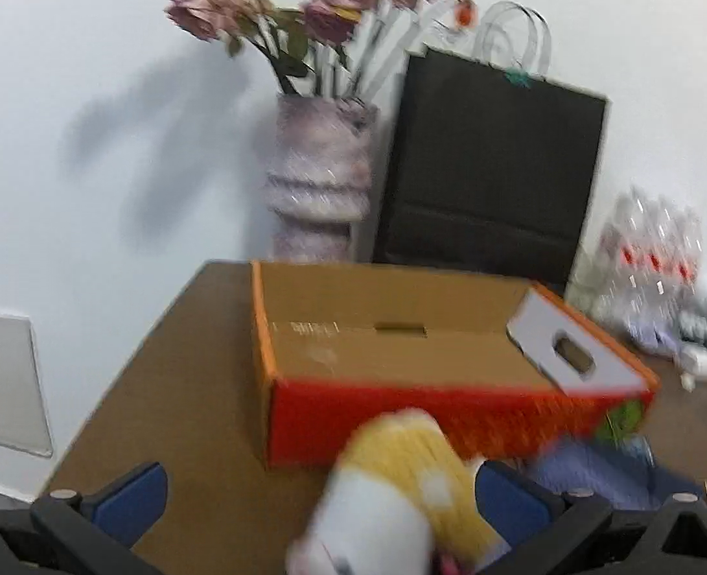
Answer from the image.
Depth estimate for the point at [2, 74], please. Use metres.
0.583 m from the camera.
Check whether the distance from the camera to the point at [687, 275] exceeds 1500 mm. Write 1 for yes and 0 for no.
0
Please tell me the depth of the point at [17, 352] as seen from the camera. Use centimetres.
Roughly 74.2 cm from the viewpoint.
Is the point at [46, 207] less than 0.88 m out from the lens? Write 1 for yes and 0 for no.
1
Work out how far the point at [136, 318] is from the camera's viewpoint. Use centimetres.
73.3 cm or so.
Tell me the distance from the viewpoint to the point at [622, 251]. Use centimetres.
The point at [622, 251] sits about 65.4 cm away.
